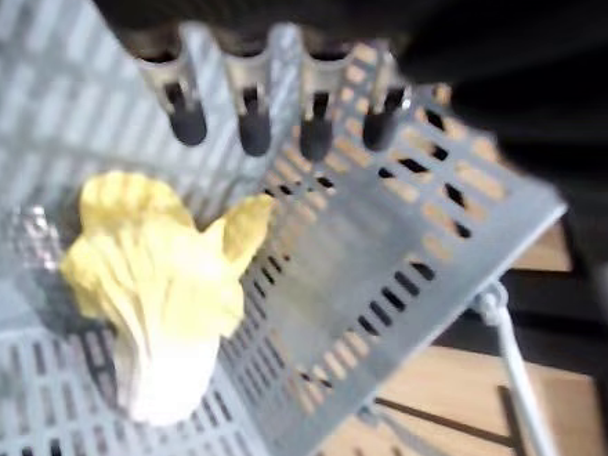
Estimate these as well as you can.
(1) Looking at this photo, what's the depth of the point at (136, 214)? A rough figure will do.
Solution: Around 0.28 meters.
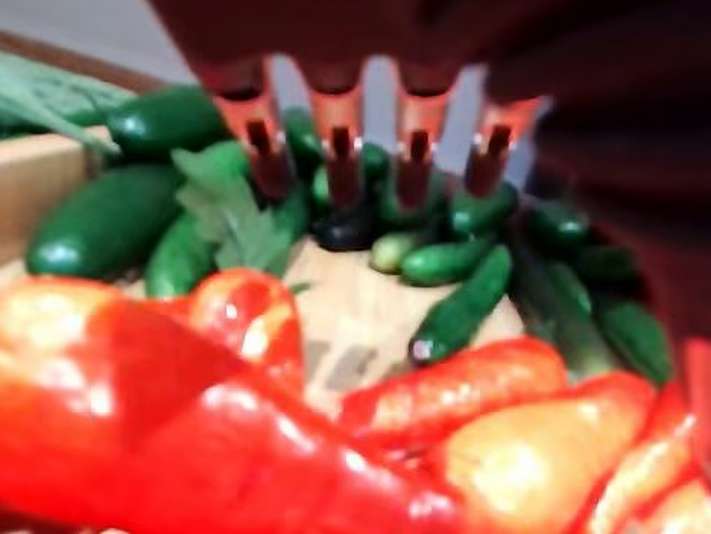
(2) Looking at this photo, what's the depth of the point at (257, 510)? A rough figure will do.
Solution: Around 0.10 meters.
